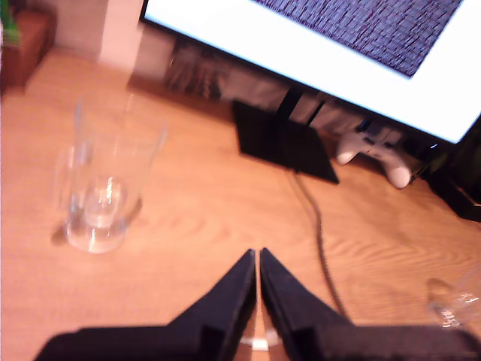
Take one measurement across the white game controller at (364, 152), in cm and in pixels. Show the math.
Physical span ≈ 15.3 cm
Opposite edges: (339, 142), (410, 172)
Span in the image = sqrt((410 - 339)^2 + (172 - 142)^2) = 77 px
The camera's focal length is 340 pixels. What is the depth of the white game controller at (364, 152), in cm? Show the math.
Depth = focal length * physical span / span in the image = 340 * 15.3 / 77 = 67.6 cm
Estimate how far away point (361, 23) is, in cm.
46.0
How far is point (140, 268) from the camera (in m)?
0.30
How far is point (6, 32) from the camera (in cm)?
34.7
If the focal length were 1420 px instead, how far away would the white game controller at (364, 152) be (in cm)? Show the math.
Depth = focal length * physical span / span in the image = 1420 * 15.3 / 77 = 282.2 cm
